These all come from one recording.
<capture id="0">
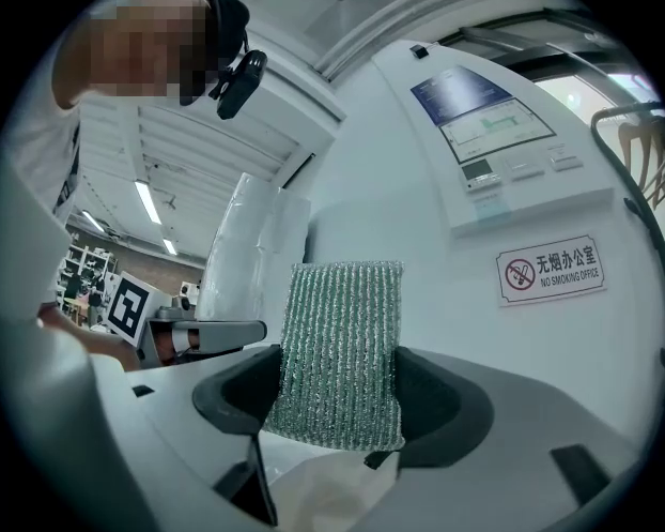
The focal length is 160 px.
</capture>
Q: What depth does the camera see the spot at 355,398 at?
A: Around 6.8cm.
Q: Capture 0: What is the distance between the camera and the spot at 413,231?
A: I'd say 42.7cm.
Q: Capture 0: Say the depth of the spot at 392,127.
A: Close to 60.4cm.
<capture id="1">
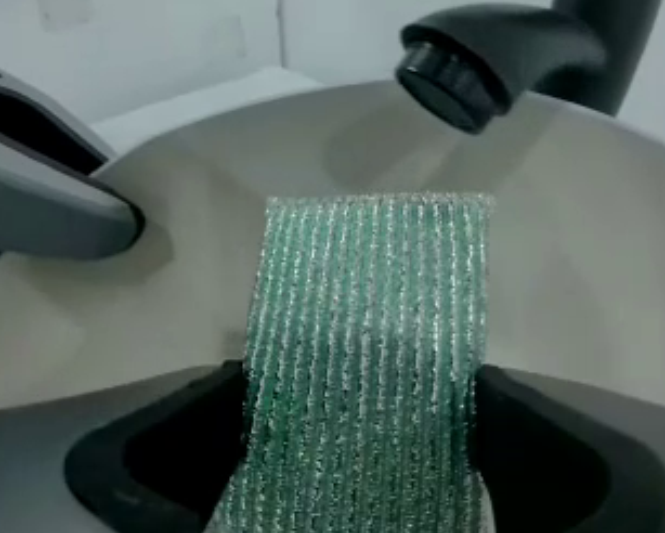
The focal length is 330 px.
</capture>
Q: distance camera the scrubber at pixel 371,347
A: The depth is 9.0cm.
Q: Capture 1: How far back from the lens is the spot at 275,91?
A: 31.6cm, roughly.
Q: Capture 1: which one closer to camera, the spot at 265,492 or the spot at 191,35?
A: The spot at 265,492, by the look of it.
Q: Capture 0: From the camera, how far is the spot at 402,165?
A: Estimated at 51.0cm.
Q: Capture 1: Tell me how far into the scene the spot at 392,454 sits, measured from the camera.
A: About 8.0cm.
